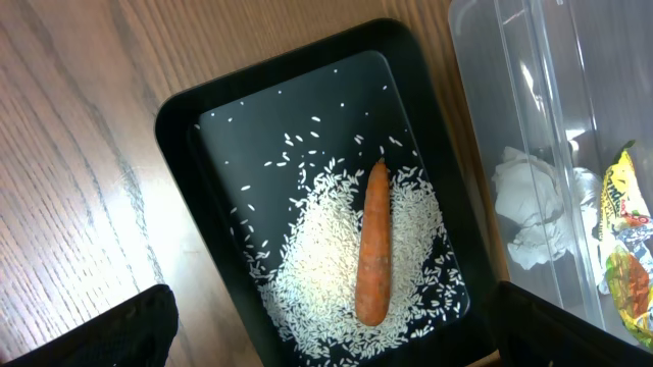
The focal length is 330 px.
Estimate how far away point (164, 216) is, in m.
0.257
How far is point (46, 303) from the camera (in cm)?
25.2
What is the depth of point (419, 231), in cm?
28.4
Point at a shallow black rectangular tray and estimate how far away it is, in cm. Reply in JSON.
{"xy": [378, 44], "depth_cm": 25.5}
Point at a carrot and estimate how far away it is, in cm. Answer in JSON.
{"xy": [374, 268], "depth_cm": 25.6}
